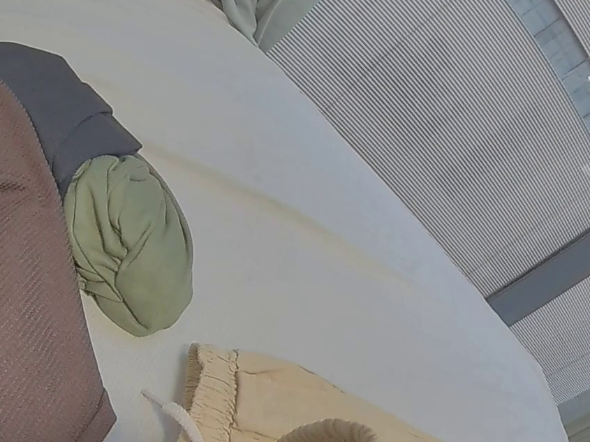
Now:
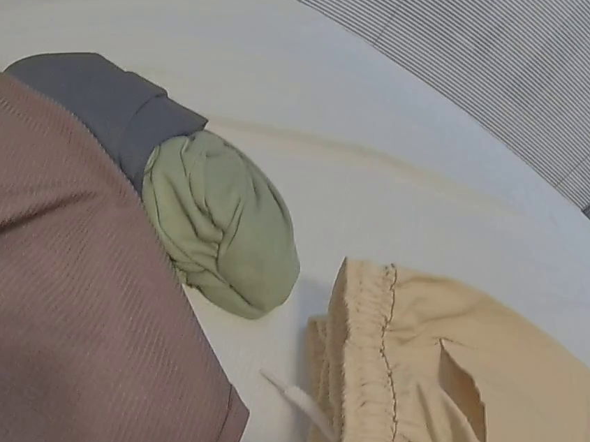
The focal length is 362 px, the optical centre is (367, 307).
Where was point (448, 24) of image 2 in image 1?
[397, 105]
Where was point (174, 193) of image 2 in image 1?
[93, 205]
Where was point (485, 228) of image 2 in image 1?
[383, 297]
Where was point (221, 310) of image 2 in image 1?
[110, 321]
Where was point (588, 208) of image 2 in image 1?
[491, 296]
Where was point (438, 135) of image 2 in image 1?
[359, 204]
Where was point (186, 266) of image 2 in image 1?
[87, 274]
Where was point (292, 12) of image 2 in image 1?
[257, 61]
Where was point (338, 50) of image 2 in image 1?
[288, 107]
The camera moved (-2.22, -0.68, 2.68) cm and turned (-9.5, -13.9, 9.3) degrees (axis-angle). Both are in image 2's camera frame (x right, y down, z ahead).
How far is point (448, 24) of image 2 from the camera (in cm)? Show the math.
Match in image 1: (397, 105)
Lens distortion: too large to triangulate
Estimated depth ≈ 89.1 cm
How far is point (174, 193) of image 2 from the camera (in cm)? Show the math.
Match in image 1: (93, 205)
Lens distortion: too large to triangulate
Estimated depth ≈ 18.7 cm
